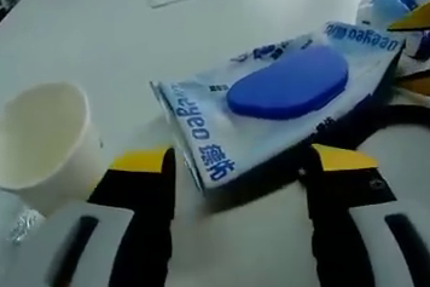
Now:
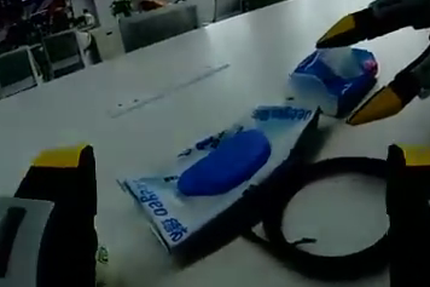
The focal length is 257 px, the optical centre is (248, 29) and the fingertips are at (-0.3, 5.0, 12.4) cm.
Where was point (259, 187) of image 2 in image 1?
[336, 122]
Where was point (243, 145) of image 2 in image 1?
[315, 64]
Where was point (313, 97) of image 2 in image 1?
[394, 27]
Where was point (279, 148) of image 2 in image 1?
[358, 77]
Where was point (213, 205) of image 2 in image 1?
[272, 134]
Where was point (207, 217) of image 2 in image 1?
[263, 152]
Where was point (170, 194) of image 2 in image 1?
[216, 108]
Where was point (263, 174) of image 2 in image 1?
[343, 108]
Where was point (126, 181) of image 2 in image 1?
[161, 84]
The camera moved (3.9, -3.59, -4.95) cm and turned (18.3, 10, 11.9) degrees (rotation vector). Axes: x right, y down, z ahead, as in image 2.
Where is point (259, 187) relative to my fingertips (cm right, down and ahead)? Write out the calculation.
Match in image 1: (336, 122)
Lens distortion: too large to triangulate
Depth ≈ 19.4 cm
Right of the camera ≈ 1.0 cm
Down from the camera ≈ 13.7 cm
From the fingertips = (right, down, depth) - fingertips = (1.0, 13.7, 19.4) - (-0.3, 5.0, 12.4) = (1.3, 8.7, 7.0) cm
Between the fingers? no
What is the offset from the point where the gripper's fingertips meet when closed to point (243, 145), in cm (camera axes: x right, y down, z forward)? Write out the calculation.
Match in image 1: (315, 64)
Lens distortion: noticeable, but triangulation still works here
Without the rotation = (315, 64) rotated by (-18.3, -10, -11.9) degrees = (288, 140)
Disparity in x = 288 - 243 = 45 px
Pixels from centre = 288 - 248 = 40 px
Depth = (focal length * move right - pixels from centre * move ahead) / disparity = (257 * 3.9 - 40 * (-4.95)) / 45 = (1002.3 - (-198)) / 45 = 1200.3 / 45 = 26.7 cm
Right of the camera ≈ -0.5 cm
Down from the camera ≈ 13.0 cm
From the fingertips = (right, down, depth) - fingertips = (-0.5, 13.0, 26.7) - (-0.3, 5.0, 12.4) = (-0.2, 8.0, 14.3) cm
Between the fingers? no
